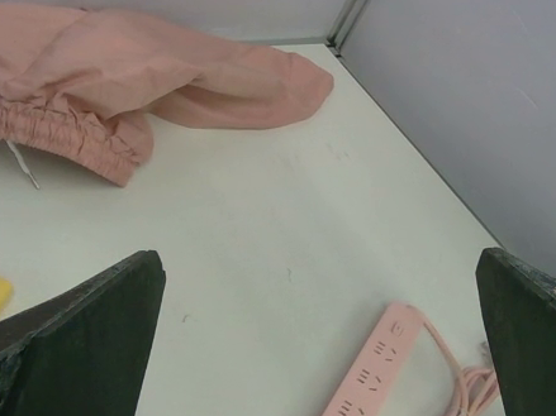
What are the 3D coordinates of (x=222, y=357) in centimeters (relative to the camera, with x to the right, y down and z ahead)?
(-5.2, 14.4, 53.9)

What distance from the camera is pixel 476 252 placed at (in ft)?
2.572

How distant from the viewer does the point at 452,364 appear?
2.074 ft

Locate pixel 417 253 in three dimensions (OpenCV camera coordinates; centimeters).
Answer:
(19.1, 6.2, 73.6)

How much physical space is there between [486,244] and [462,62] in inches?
12.07

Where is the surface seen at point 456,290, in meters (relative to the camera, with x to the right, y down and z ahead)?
(0.240, 0.110, 0.719)

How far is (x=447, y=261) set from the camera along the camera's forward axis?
0.748m

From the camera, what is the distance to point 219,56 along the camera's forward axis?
0.780 meters

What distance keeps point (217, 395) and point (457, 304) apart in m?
0.349

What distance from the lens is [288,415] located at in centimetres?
52.6

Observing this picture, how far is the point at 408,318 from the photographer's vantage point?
61.7 centimetres

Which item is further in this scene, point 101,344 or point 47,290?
point 47,290

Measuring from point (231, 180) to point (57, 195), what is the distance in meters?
0.200

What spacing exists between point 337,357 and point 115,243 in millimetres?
259

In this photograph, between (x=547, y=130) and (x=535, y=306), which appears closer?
(x=535, y=306)

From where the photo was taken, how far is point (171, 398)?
0.496 metres

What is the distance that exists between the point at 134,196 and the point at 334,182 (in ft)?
0.910

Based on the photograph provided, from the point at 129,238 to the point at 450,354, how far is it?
388mm

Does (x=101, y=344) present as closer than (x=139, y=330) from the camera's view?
Yes

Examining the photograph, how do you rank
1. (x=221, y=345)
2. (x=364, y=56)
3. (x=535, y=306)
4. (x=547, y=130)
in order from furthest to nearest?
(x=364, y=56) > (x=547, y=130) > (x=221, y=345) > (x=535, y=306)

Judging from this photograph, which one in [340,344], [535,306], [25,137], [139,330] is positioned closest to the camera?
[535,306]

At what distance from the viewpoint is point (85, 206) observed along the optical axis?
1.928ft

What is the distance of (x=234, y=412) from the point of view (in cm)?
50.9
